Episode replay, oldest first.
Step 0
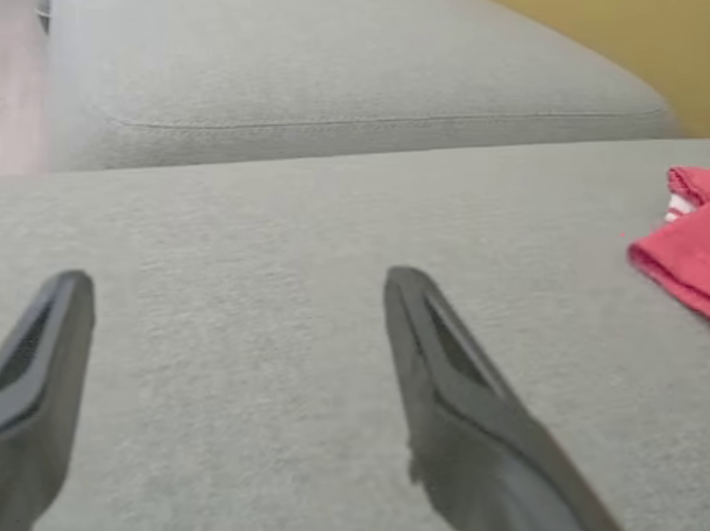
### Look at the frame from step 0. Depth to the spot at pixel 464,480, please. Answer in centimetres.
8.3cm.

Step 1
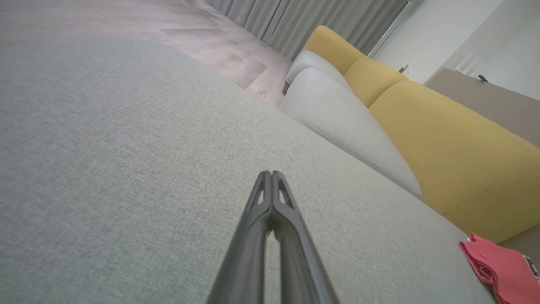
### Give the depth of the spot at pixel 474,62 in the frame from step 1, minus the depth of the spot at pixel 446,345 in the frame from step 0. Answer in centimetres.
137.0cm.

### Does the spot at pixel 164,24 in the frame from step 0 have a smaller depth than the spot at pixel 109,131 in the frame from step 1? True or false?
False.

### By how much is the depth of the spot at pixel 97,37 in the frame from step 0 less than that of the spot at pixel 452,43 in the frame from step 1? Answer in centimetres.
90.2cm.

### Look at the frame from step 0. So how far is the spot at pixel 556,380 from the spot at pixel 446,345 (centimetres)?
16.5cm.

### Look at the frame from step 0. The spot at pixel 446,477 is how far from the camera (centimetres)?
8.6cm.

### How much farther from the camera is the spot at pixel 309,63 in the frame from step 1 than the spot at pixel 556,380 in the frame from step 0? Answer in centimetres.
141.3cm.

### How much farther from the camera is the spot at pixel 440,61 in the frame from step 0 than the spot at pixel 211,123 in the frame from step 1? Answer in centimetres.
39.9cm.

